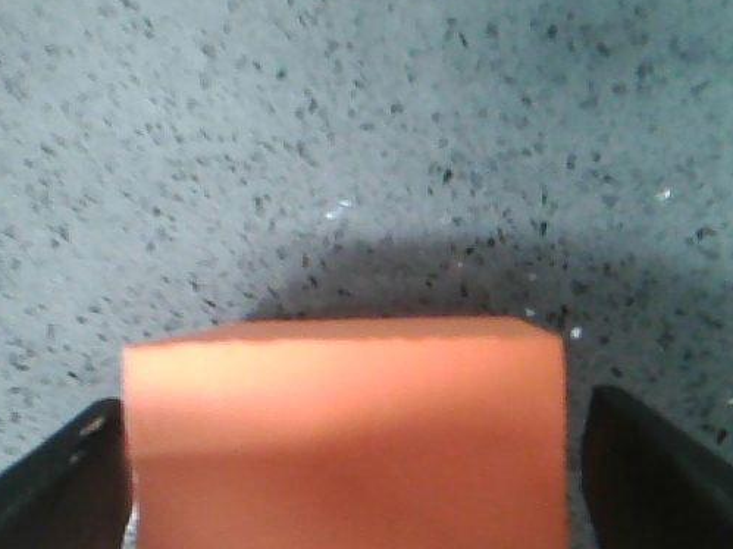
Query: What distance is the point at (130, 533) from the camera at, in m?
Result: 0.114 m
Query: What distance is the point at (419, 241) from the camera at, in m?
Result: 0.156 m
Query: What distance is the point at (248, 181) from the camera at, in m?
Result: 0.159 m
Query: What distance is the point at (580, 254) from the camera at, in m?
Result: 0.153 m
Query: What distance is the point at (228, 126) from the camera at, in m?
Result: 0.160 m
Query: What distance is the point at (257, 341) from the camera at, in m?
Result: 0.098 m
